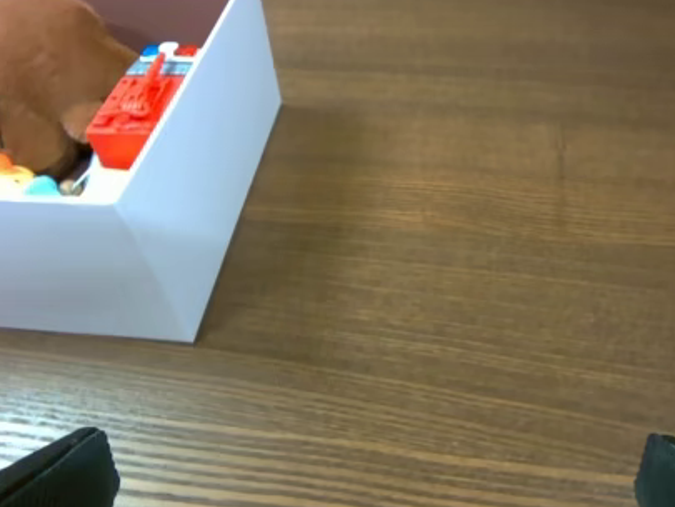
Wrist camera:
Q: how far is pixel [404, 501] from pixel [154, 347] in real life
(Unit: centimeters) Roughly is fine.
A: 13 cm
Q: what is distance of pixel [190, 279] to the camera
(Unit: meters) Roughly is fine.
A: About 0.25 m.
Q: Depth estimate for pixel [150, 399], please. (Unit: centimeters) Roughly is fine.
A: It's 24 cm away.
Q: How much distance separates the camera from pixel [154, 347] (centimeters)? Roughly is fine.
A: Its depth is about 26 cm.
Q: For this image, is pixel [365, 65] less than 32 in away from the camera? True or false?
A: true
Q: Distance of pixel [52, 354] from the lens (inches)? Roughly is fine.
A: I'd say 10 in.
